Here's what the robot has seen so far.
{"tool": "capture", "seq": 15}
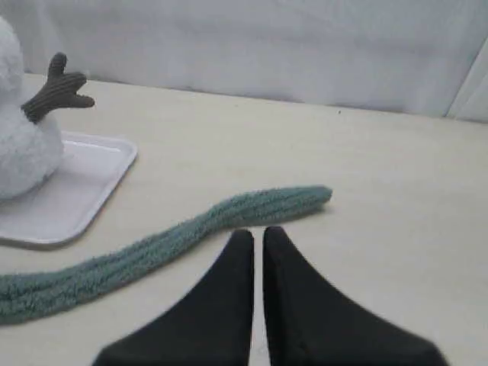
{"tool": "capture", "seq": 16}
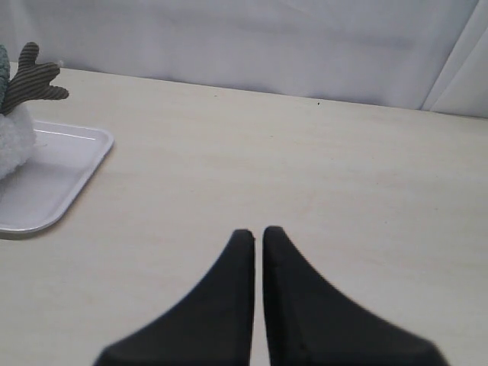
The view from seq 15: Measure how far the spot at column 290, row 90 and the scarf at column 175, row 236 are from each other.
0.420 m.
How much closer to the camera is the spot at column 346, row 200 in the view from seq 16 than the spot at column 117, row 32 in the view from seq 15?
0.193 m.
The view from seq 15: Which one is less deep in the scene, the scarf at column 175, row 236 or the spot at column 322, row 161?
The scarf at column 175, row 236.
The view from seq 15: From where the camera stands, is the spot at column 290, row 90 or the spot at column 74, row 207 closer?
The spot at column 74, row 207.
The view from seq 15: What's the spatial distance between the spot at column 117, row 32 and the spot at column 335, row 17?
0.371 m.
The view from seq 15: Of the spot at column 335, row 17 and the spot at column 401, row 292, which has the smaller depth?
The spot at column 401, row 292.
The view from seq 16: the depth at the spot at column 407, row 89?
0.703 m.
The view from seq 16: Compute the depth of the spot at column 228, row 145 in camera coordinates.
0.527 m.
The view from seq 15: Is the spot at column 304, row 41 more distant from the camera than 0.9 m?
No.
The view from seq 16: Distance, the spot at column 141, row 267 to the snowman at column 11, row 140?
0.183 m.
